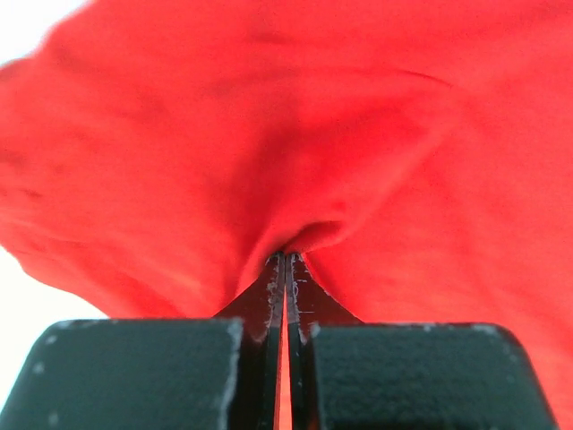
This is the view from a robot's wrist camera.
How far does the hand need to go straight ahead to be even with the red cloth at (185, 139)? Still 37 millimeters.
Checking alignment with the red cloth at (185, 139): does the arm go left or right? I'm going with left.
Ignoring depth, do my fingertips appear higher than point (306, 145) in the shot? No.
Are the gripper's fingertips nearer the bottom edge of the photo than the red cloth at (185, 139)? Yes.
